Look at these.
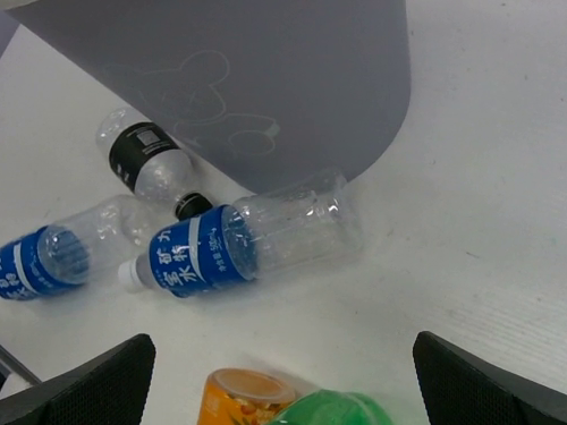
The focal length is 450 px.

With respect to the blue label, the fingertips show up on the right side of the frame.
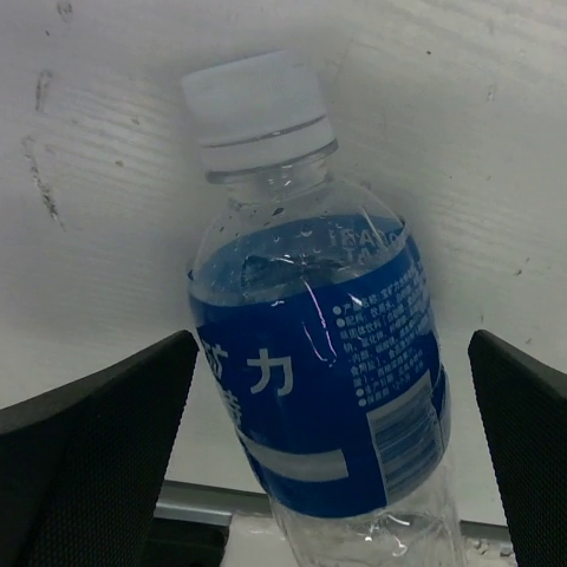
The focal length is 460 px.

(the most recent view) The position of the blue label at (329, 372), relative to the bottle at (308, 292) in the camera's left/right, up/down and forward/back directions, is 4 millimeters right, 19 millimeters down and 3 millimeters forward.
